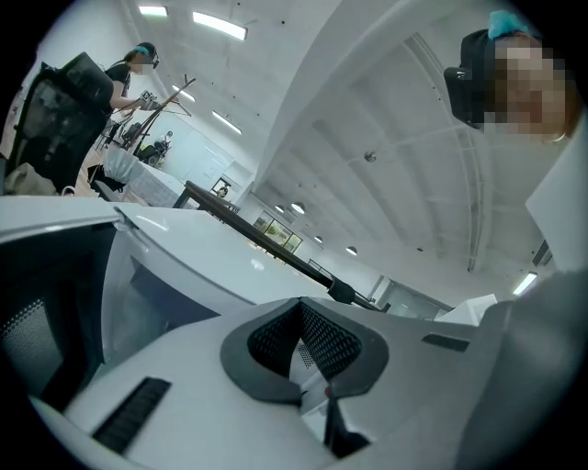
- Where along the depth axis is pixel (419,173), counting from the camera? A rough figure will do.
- 208cm
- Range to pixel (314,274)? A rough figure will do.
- 98cm
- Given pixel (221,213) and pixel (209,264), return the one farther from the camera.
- pixel (221,213)
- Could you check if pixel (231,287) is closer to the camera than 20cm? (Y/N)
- Y
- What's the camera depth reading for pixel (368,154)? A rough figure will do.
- 198cm
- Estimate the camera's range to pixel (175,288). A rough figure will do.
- 10cm
